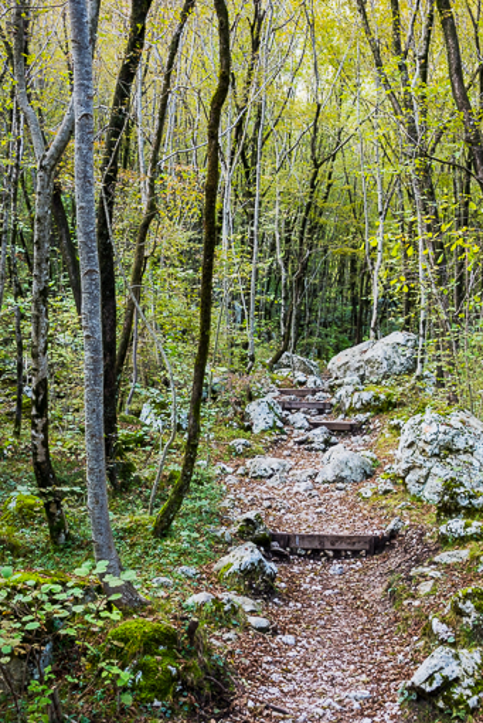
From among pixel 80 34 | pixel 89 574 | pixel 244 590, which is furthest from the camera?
pixel 244 590

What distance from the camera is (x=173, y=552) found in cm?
613

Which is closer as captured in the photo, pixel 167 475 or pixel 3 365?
pixel 167 475

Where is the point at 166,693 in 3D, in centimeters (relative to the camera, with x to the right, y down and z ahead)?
(-46, 206, 382)

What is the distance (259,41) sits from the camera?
17.2 metres

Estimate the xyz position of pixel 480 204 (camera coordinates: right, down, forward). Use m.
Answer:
(2.96, -1.93, 7.07)

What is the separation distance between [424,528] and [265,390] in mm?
8312

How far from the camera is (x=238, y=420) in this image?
12.8m

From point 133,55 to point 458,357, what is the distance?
618cm

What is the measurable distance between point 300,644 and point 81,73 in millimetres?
4715

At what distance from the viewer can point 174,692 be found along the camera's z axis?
3.90m

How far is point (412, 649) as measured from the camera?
4.54 m

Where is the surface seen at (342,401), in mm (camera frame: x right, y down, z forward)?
(2409, 952, 14044)

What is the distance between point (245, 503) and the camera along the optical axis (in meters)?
8.26

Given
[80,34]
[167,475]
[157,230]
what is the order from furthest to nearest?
[157,230] → [167,475] → [80,34]

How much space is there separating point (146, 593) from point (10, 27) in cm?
598

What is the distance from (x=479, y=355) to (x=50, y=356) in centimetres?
686

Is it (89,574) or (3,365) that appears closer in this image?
(89,574)

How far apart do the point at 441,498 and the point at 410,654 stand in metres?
2.59

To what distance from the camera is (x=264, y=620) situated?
17.3 ft

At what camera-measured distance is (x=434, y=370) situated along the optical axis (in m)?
11.1

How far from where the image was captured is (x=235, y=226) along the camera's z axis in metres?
23.5

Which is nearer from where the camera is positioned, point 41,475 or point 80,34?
point 80,34
